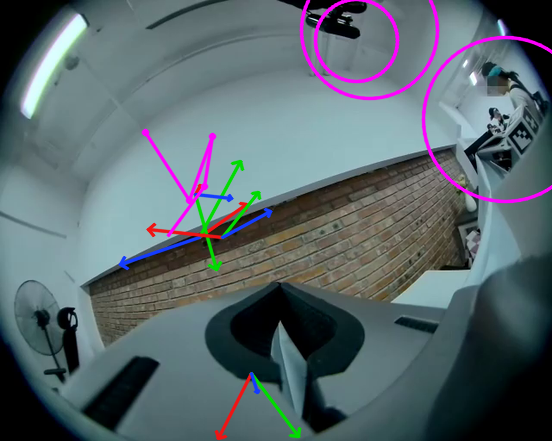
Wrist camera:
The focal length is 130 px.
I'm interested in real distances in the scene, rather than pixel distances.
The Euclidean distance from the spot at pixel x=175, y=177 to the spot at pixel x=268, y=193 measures 0.595 m.
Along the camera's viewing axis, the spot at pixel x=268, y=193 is 0.590 m out.
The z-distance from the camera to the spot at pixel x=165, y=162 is 0.693 m.
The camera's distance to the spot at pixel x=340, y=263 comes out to 0.616 m.
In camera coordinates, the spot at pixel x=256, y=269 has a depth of 0.637 m.
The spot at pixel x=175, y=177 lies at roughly 0.652 m from the camera.
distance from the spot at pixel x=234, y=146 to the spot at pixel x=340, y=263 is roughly 0.877 m
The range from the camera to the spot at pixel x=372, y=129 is 0.704 m.
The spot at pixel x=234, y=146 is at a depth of 0.681 m.
